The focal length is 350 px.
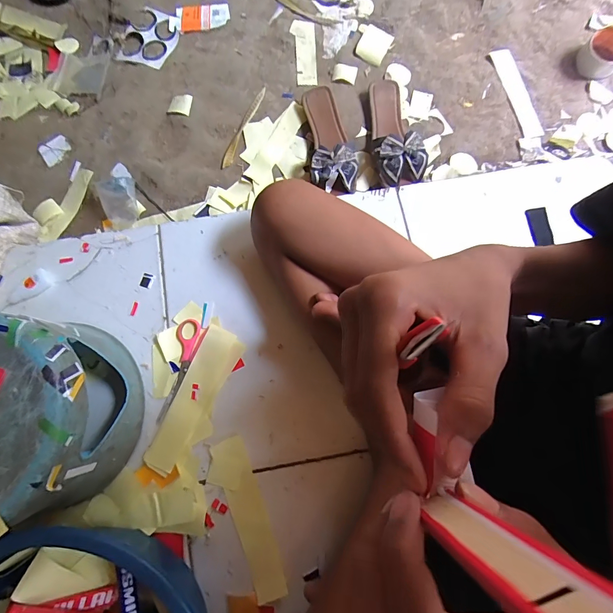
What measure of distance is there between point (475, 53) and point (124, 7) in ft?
2.632

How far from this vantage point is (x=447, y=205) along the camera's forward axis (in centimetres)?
60.0

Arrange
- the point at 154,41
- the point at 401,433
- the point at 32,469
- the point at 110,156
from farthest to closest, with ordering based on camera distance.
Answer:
the point at 154,41, the point at 110,156, the point at 32,469, the point at 401,433

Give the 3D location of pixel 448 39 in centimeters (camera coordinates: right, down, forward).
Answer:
(30.8, -58.2, 75.4)

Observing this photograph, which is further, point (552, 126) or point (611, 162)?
point (552, 126)

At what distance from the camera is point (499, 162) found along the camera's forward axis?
69.2 centimetres

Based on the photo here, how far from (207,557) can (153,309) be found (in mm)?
351

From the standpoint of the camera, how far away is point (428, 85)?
74.1cm

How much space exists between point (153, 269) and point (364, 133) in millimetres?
492

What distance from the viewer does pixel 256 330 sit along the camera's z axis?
0.525 m

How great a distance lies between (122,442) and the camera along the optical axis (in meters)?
0.447

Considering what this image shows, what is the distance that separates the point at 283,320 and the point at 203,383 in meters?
0.149

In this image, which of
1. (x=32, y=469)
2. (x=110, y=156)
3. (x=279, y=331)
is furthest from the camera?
(x=110, y=156)

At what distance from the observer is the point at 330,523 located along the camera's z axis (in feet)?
1.556

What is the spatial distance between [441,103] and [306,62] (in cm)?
29.9

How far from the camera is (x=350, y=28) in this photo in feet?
2.528

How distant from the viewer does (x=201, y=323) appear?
0.524m

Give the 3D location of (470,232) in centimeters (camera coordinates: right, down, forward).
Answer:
(29.1, -13.1, 61.5)

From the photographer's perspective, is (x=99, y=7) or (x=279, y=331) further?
(x=99, y=7)

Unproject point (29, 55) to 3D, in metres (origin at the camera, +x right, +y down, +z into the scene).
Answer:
(-0.658, -0.597, 0.811)

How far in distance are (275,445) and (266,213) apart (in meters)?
0.320

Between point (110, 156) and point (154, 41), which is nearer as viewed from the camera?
point (110, 156)

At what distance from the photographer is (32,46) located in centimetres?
81.3
